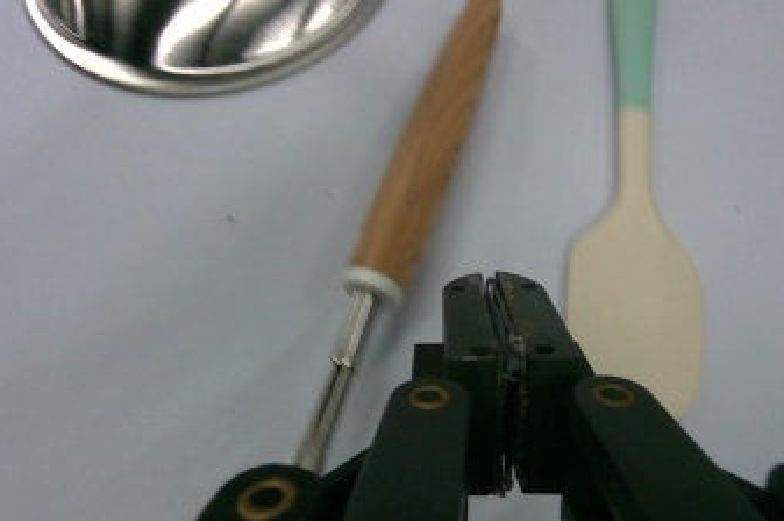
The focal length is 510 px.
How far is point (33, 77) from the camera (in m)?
0.188
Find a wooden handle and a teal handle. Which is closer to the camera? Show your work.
Wooden handle: at (410, 196), depth ≈ 15.2 cm
Teal handle: at (631, 29), depth ≈ 18.4 cm
Compare the depths: 15.2 < 18.4
Closer: wooden handle
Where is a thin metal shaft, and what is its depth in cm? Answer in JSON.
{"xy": [361, 308], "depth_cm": 14.8}
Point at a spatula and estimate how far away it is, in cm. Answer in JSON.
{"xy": [636, 291], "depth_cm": 14.9}
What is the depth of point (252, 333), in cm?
14.9
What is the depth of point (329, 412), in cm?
13.8
